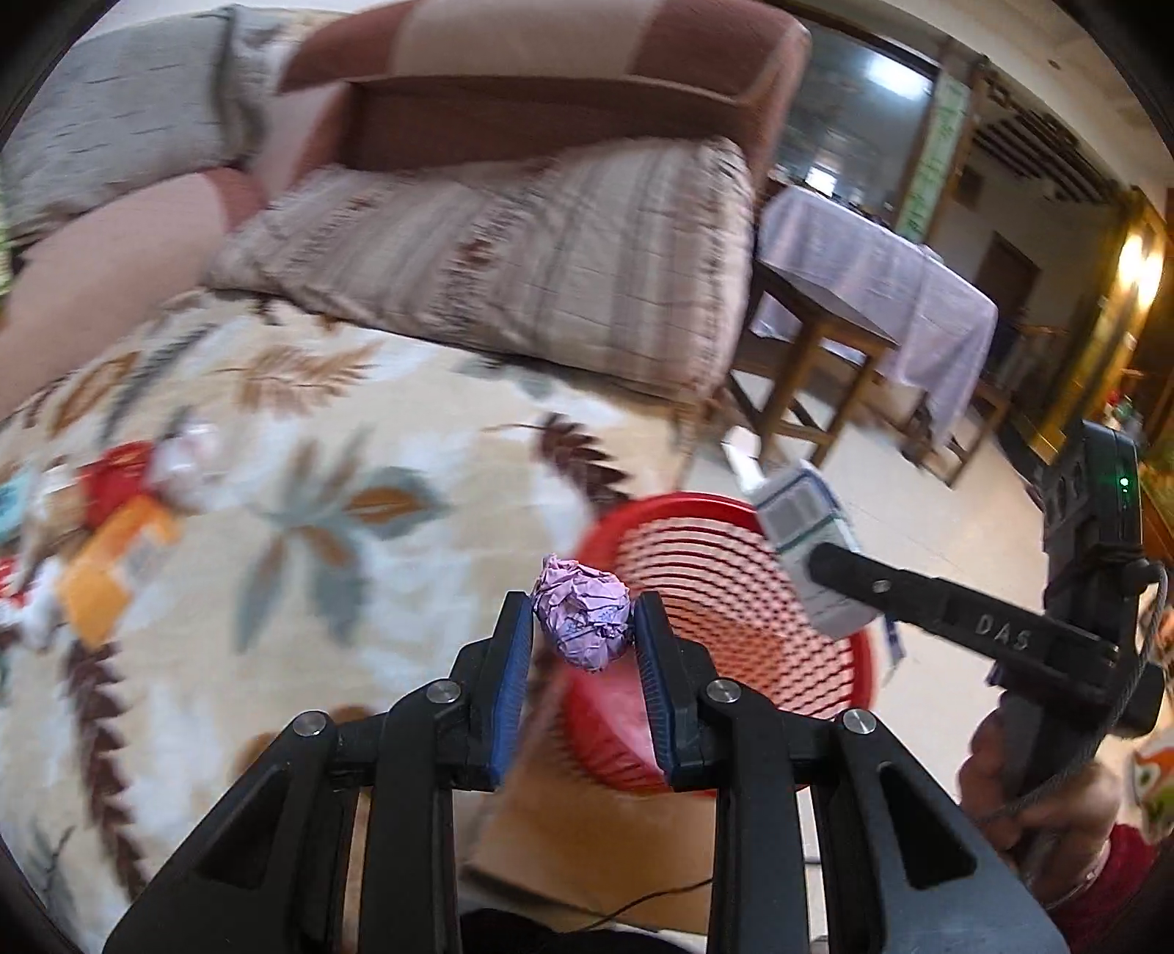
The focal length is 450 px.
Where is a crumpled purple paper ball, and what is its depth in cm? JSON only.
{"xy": [584, 621], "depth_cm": 11.0}
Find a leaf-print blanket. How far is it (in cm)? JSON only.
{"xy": [331, 470], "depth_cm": 27.6}
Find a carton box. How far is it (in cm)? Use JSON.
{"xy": [804, 533], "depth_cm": 18.9}
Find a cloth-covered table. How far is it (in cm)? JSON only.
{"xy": [874, 287], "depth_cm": 125.7}
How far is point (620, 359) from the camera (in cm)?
38.8
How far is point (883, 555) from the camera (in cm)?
102.4
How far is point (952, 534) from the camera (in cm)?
120.4
